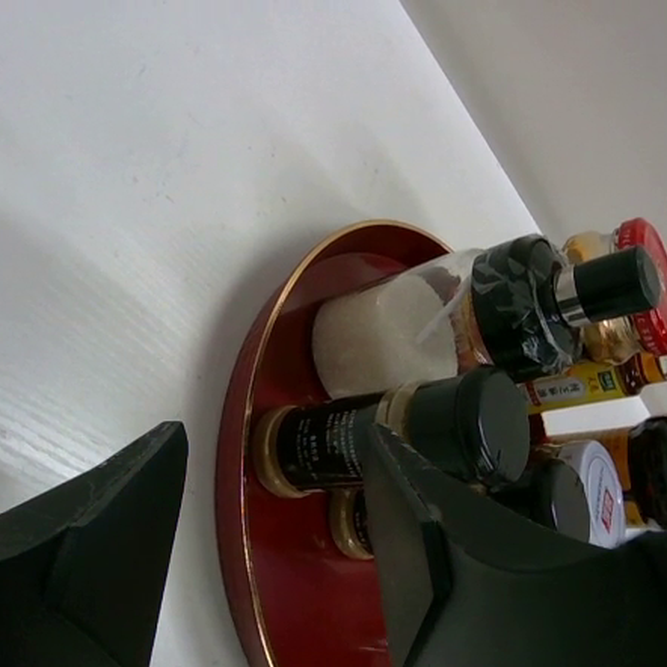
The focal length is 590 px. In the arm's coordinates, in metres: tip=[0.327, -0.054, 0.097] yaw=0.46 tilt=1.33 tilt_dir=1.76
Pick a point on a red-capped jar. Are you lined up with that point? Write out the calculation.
Red-capped jar: pixel (655, 331)
Spot straight below the gripper: (101, 471)
Error right in the picture ≈ 0.174 m
Error up in the picture ≈ 0.065 m
Picture right, in the arm's axes = (cos(yaw), sin(yaw)) = (cos(0.46), sin(0.46)) = (0.896, 0.444)
Picture up, in the arm's axes = (-sin(yaw), cos(yaw)) = (-0.444, 0.896)
Move = error right × picture right + error up × picture up = 0.174 × (0.896, 0.444) + 0.065 × (-0.444, 0.896) = (0.127, 0.135) m
New position = tip + move = (0.327, -0.054) + (0.127, 0.135) = (0.454, 0.081) m
Distance to move = √(0.127² + 0.135²) = 0.185 m
Lined up (within 0.02 m)? 0.185 ≥ 0.02, so no
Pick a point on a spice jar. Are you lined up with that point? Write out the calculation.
Spice jar: pixel (507, 308)
Spot straight below the gripper: (101, 471)
Error right in the picture ≈ 0.098 m
Error up in the picture ≈ 0.060 m
Picture right, in the arm's axes = (cos(yaw), sin(yaw)) = (cos(0.46), sin(0.46)) = (0.896, 0.444)
Picture up, in the arm's axes = (-sin(yaw), cos(yaw)) = (-0.444, 0.896)
Move = error right × picture right + error up × picture up = 0.098 × (0.896, 0.444) + 0.060 × (-0.444, 0.896) = (0.061, 0.097) m
New position = tip + move = (0.327, -0.054) + (0.061, 0.097) = (0.388, 0.043) m
Distance to move = √(0.061² + 0.097²) = 0.115 m
Lined up (within 0.02 m)? 0.115 ≥ 0.02, so no
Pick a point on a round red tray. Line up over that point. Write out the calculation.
Round red tray: pixel (307, 607)
Spot straight below the gripper: (101, 471)
Error right in the picture ≈ 0.102 m
Error up in the picture ≈ -0.048 m
Picture right, in the arm's axes = (cos(yaw), sin(yaw)) = (cos(0.46), sin(0.46)) = (0.896, 0.444)
Picture up, in the arm's axes = (-sin(yaw), cos(yaw)) = (-0.444, 0.896)
Move = error right × picture right + error up × picture up = 0.102 × (0.896, 0.444) + (-0.048) × (-0.444, 0.896) = (0.113, 0.002) m
New position = tip + move = (0.327, -0.054) + (0.113, 0.002) = (0.440, -0.052) m
Distance to move = √(0.113² + 0.002²) = 0.113 m
Lined up before moving (within 0.02 m)? 0.113 ≥ 0.02, so no
